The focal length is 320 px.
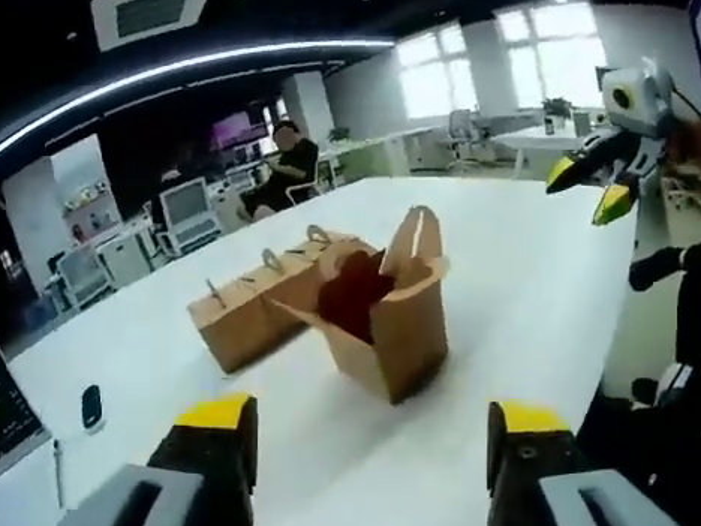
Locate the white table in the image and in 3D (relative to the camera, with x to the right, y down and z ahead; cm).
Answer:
(522, 264), at (28.1, 0.3, 46.6)

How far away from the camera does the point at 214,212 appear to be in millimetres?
2623

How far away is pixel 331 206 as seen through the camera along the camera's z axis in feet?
3.649

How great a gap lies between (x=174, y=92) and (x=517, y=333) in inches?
218.23

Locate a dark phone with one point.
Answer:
[90,408]

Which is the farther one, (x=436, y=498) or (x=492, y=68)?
(x=492, y=68)

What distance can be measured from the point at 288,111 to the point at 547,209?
621.2cm

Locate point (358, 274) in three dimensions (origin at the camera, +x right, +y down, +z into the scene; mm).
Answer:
(9, 13, 338)

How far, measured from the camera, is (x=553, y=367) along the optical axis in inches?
10.66

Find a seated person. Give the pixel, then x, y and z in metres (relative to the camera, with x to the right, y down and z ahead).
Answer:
(286, 164), at (-0.552, -0.845, 2.592)

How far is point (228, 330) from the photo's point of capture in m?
0.390

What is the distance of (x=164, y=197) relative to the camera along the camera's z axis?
7.212 ft

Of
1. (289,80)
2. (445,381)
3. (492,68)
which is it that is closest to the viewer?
(445,381)

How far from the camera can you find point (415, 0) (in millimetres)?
3003

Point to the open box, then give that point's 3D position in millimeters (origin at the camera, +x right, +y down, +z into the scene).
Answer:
[390, 316], at (34, 46, 265)

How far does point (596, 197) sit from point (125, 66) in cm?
389.8

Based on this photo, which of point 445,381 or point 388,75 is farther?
point 388,75

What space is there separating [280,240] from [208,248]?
33.9cm

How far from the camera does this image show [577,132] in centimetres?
174.4

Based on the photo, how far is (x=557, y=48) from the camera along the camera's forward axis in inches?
110.59

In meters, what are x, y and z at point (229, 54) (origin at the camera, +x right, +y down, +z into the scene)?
(-1.568, -2.627, 3.174)
